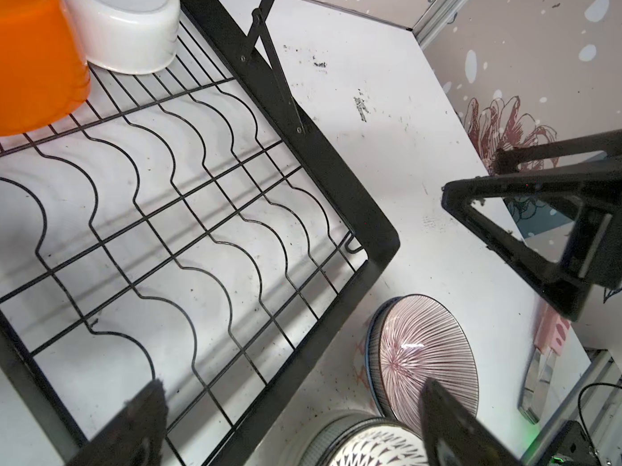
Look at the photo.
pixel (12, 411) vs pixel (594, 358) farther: pixel (594, 358)
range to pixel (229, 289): 257 millimeters
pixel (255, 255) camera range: 282 millimeters
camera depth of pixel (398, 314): 300 millimeters
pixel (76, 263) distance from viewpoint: 207 millimeters
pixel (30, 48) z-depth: 178 millimeters
